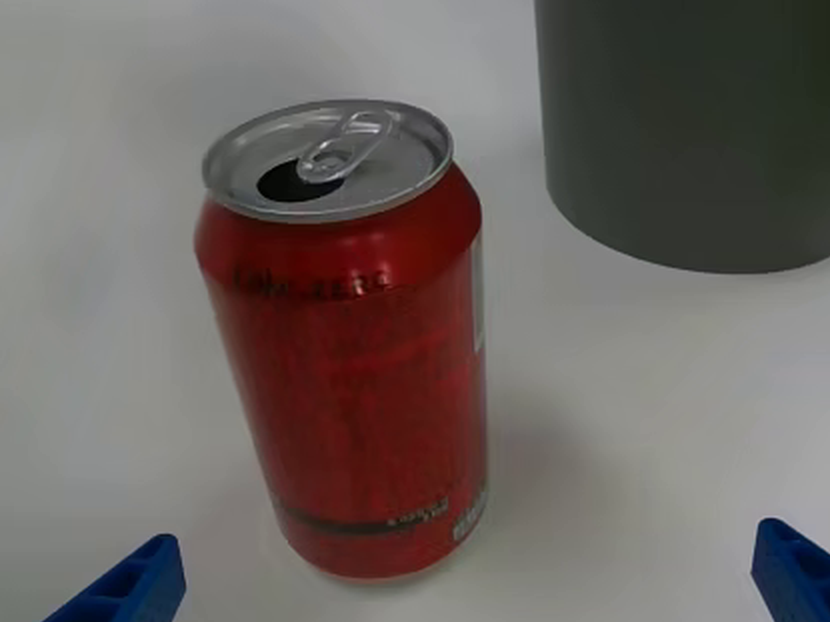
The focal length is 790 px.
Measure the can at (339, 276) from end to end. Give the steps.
Real span ≈ 13.1 cm
Edges: (336, 103), (346, 577)
Span in pixels = √((346 - 336)² + (577 - 103)²) = 474 px
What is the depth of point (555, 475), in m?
0.266
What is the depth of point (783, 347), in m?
0.310
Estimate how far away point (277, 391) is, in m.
0.189
